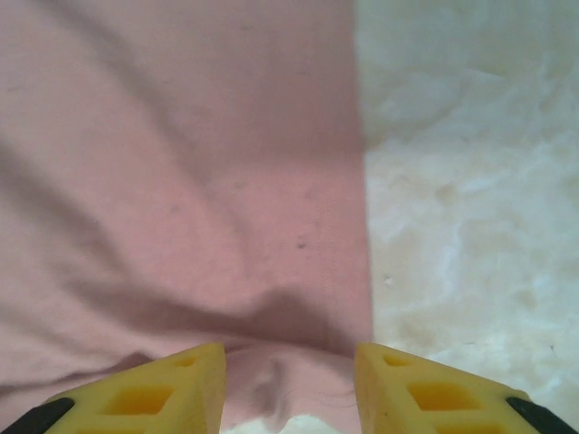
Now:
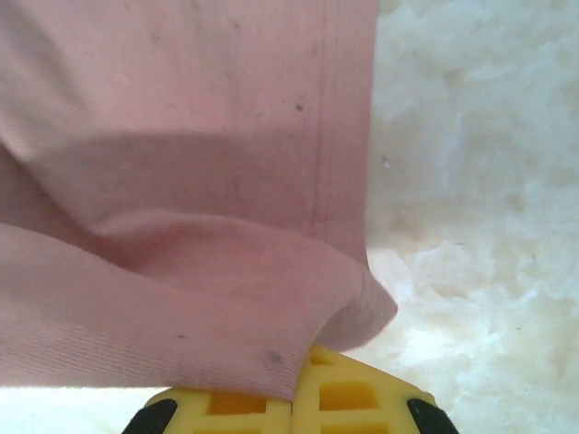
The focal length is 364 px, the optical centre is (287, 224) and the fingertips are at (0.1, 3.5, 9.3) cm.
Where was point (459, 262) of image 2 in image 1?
[472, 360]
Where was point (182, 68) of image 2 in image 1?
[198, 232]
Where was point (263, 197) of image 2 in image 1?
[279, 324]
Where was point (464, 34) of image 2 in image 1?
[451, 153]
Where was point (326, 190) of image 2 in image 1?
[333, 312]
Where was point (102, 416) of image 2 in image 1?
out of view
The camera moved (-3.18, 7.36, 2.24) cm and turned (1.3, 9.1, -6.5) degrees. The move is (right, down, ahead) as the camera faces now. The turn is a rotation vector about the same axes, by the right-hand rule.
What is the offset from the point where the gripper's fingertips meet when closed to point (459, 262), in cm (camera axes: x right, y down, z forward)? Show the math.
Match in image 1: (472, 360)
Lens distortion: small
Corrected for the turn = (472, 360) rotated by (-1.3, -9.1, 6.5) degrees = (390, 377)
Disparity in y = 377 − 262 = 115 px
Pixels from centre = 377 − 224 = 153 px
Depth = (focal length × move down − pixels from centre × move ahead) / disparity = (364 × 7.36 − 153 × 2.24) / 115 = (2679.04 − 342.72) / 115 = 2336.32 / 115 = 20.3 cm
Right of the camera = (x − centre x) × depth / focal length = (459 − 287) × 20.3 / 364 = 9.6 cm
Down from the camera = (y − centre y) × depth / focal length = (262 − 224) × 20.3 / 364 = 2.1 cm
Offset = (right, down, depth) − fingertips = (9.6, 2.1, 20.3) − (0.1, 3.5, 9.3) = (9.5, -1.4, 11.0) cm
If I closed now, would that point be between the fingertips? no
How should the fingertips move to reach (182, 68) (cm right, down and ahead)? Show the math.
Match in image 1: (198, 232)
Lens distortion: small
Corrected for the turn = (198, 232) rotated by (-1.3, -9.1, 6.5) degrees = (133, 227)
Disparity in y = 227 − 68 = 159 px
Pixels from centre = 227 − 224 = 3 px
Depth = (focal length × move down − pixels from centre × move ahead) / disparity = (364 × 7.36 − 3 × 2.24) / 159 = (2679.04 − 6.72) / 159 = 2672.32 / 159 = 16.8 cm
Right of the camera = (x − centre x) × depth / focal length = (182 − 287) × 16.8 / 364 = -4.8 cm
Down from the camera = (y − centre y) × depth / focal length = (68 − 224) × 16.8 / 364 = -7.2 cm
Offset = (right, down, depth) − fingertips = (-4.8, -7.2, 16.8) − (0.1, 3.5, 9.3) = (-4.9, -10.7, 7.5) cm
If I closed now, would that point be between the fingertips? no
